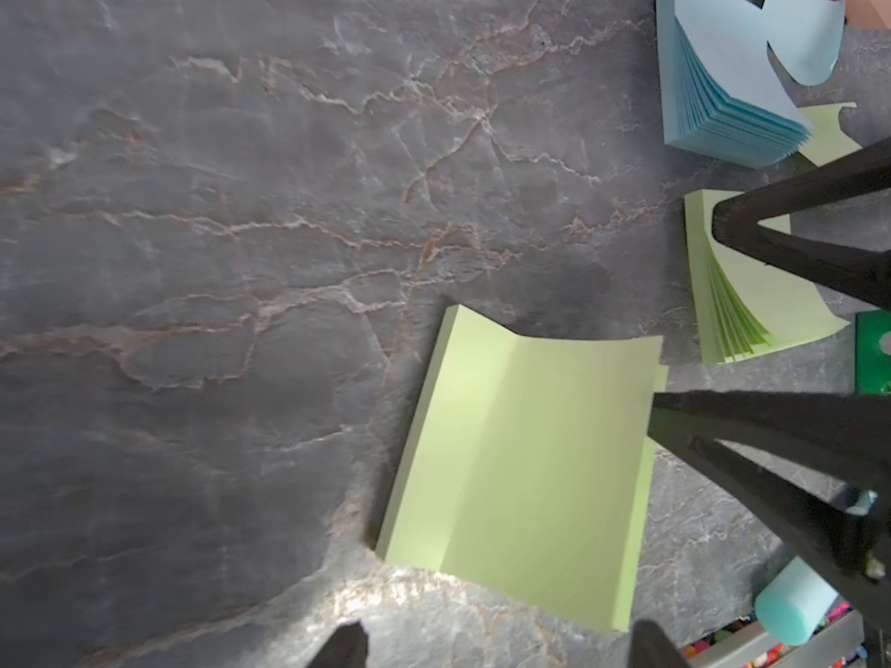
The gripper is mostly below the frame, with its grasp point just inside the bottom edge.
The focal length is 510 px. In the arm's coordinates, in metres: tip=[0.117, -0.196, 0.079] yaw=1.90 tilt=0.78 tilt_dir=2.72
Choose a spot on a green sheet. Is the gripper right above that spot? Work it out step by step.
Green sheet: at (527, 459)
Going straight down, the gripper lands at: (361, 561)
Gap right in the picture: about 0.042 m
Gap up in the picture: about 0.028 m
Picture right, in the arm's axes = (cos(yaw), sin(yaw)) = (cos(1.90), sin(1.90)) = (-0.323, 0.946)
Picture up, in the arm's axes = (-sin(yaw), cos(yaw)) = (-0.946, -0.323)
Move = gap right * picture right + gap up * picture up = 0.042 * (-0.323, 0.946) + 0.028 * (-0.946, -0.323) = (-0.040, 0.031) m
New position = tip + move = (0.117, -0.196) + (-0.040, 0.031) = (0.077, -0.165) m
Length of the move = sqrt((-0.040)^2 + 0.031^2) = 0.051 m
Lined up (within 0.02 m)? 0.051 >= 0.02, so no
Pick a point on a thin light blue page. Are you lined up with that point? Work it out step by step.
Thin light blue page: at (802, 16)
Going straight down, the gripper lands at: (361, 561)
Gap right in the picture: about 0.269 m
Gap up in the picture: about 0.262 m
Picture right, in the arm's axes = (cos(yaw), sin(yaw)) = (cos(1.90), sin(1.90)) = (-0.323, 0.946)
Picture up, in the arm's axes = (-sin(yaw), cos(yaw)) = (-0.946, -0.323)
Move = gap right * picture right + gap up * picture up = 0.269 * (-0.323, 0.946) + 0.262 * (-0.946, -0.323) = (-0.335, 0.170) m
New position = tip + move = (0.117, -0.196) + (-0.335, 0.170) = (-0.218, -0.026) m
Length of the move = sqrt((-0.335)^2 + 0.170^2) = 0.376 m
Lined up (within 0.02 m)? 0.376 >= 0.02, so no
